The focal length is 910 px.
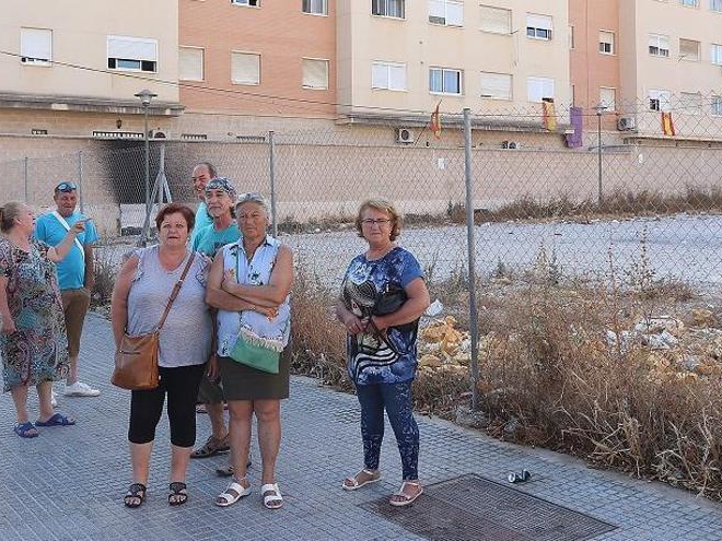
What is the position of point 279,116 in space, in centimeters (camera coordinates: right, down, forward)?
(-316, -598, 3505)

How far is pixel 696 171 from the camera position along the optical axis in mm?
31677

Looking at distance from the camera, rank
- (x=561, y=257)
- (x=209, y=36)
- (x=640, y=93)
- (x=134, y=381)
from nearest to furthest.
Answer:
1. (x=134, y=381)
2. (x=561, y=257)
3. (x=209, y=36)
4. (x=640, y=93)

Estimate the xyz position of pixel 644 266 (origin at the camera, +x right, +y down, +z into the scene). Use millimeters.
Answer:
(1962, -30, 6332)

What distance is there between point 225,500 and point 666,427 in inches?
101

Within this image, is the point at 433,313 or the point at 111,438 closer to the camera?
the point at 111,438

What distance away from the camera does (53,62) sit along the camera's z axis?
29814 mm

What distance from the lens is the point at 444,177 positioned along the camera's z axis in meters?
30.0

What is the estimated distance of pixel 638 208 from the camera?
2370cm

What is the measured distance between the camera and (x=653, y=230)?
70.2 ft

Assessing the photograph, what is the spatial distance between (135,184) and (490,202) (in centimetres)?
1082

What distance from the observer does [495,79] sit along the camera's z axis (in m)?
39.8

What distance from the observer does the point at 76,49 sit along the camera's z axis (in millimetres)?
30224

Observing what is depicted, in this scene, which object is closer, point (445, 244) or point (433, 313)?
point (433, 313)

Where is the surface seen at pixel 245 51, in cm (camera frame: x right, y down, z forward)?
(-436, -826, 3410)

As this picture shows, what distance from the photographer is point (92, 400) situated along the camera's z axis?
7.38 m

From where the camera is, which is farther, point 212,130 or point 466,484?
point 212,130

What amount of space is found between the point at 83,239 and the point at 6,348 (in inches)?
58.9

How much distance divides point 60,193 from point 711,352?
5.00 metres

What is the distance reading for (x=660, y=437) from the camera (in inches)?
209

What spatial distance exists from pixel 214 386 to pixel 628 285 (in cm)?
328

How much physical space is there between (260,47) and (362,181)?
9.05 metres

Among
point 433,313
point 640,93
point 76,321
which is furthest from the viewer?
point 640,93
